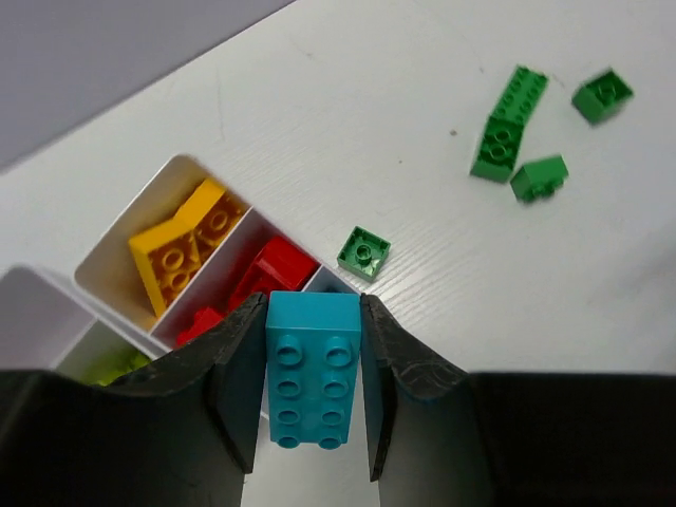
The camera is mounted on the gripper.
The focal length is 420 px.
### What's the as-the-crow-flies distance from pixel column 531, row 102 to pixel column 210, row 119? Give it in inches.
11.6 inches or so.

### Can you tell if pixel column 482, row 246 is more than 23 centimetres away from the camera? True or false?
true

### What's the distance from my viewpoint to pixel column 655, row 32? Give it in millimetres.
It's 386 millimetres away.

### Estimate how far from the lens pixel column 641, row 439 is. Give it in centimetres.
The depth is 3.1 centimetres.

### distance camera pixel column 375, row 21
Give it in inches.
The depth is 16.2 inches.

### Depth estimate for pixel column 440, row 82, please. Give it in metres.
About 0.388 metres from the camera.

